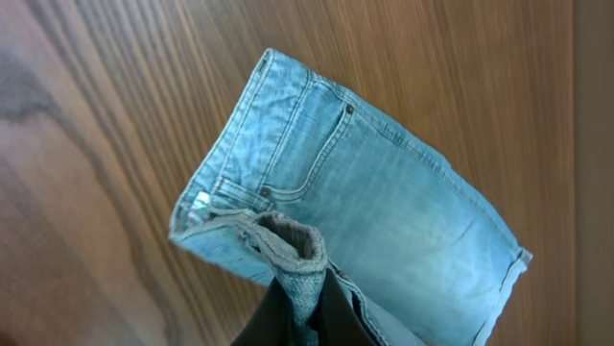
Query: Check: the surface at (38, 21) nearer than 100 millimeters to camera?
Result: no
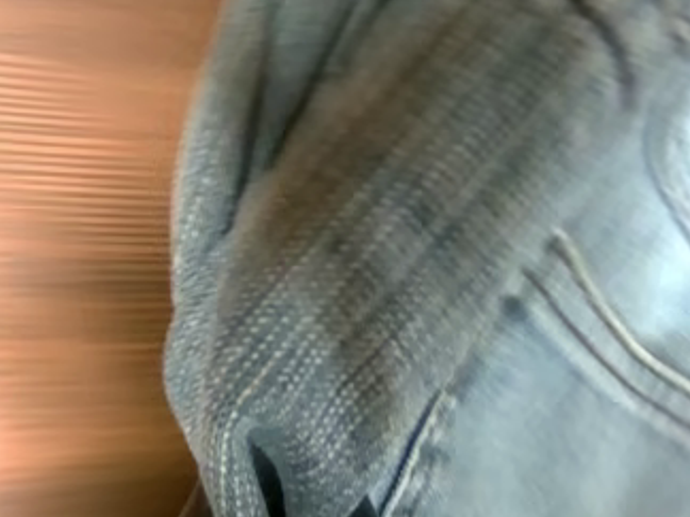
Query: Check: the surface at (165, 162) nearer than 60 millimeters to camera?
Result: no
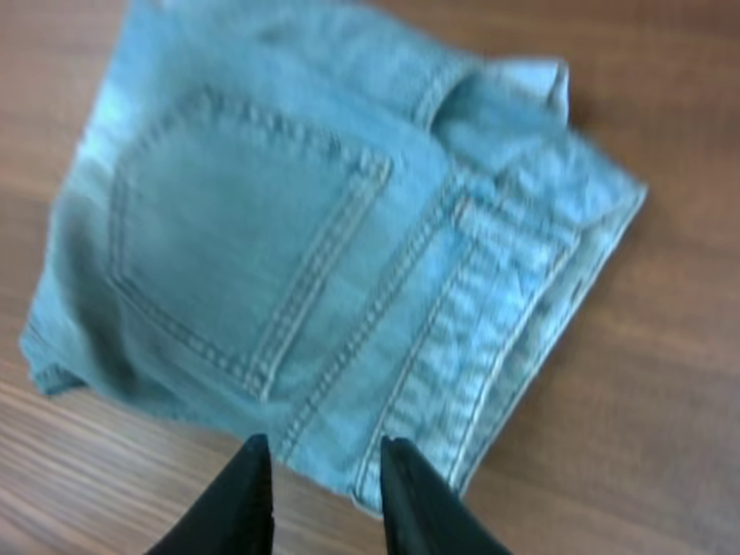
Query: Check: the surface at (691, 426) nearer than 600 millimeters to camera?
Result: yes
